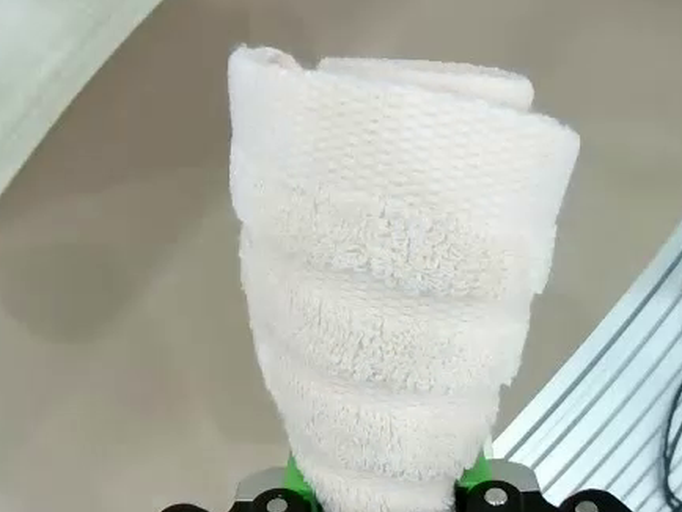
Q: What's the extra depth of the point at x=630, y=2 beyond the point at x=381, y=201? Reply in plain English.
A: By about 8.9 inches.
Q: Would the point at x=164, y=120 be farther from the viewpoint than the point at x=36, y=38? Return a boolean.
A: true
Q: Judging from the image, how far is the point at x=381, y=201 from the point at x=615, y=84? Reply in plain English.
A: About 11.7 inches apart.
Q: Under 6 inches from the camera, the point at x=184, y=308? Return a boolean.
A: false
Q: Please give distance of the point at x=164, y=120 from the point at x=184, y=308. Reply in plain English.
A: I'd say 4.0 inches.
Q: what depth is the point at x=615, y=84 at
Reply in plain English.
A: Its depth is about 12.2 inches.
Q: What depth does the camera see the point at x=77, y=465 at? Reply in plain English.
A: The camera is 11.7 inches from the point at x=77, y=465.
